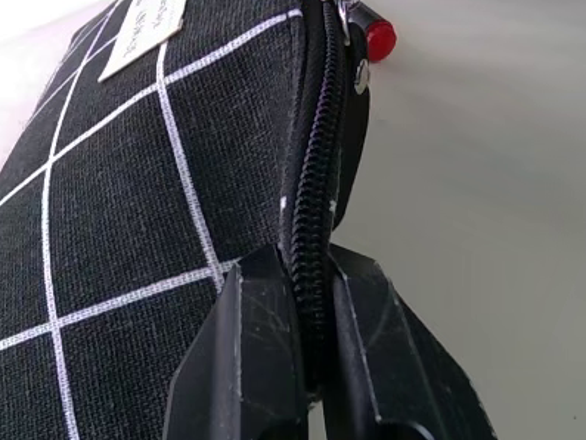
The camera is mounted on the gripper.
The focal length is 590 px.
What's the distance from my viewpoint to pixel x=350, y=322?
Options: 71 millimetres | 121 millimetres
71 millimetres
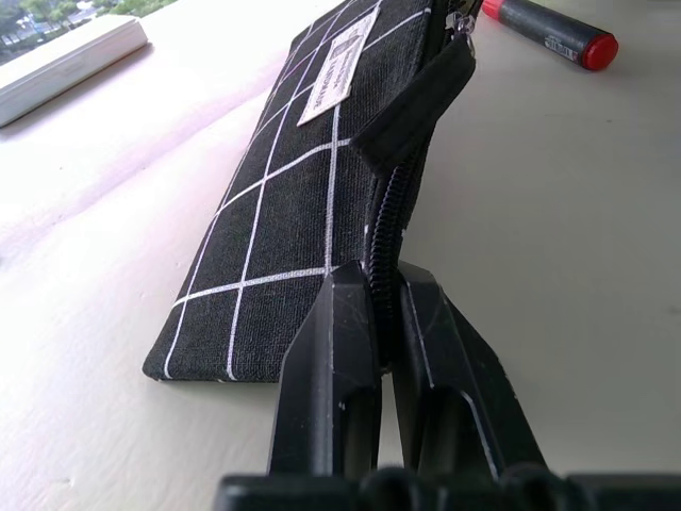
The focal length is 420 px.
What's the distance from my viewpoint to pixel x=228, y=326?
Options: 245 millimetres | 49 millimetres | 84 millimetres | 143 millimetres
143 millimetres
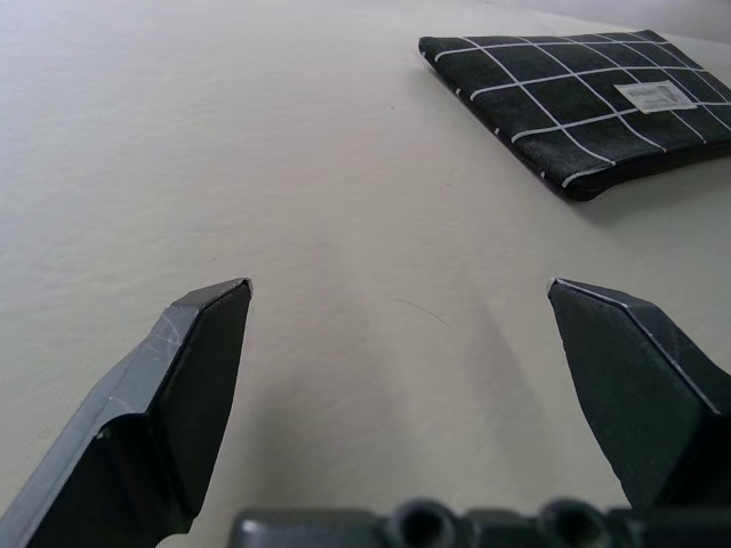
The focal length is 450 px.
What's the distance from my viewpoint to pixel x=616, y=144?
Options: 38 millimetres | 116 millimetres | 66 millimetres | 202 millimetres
202 millimetres
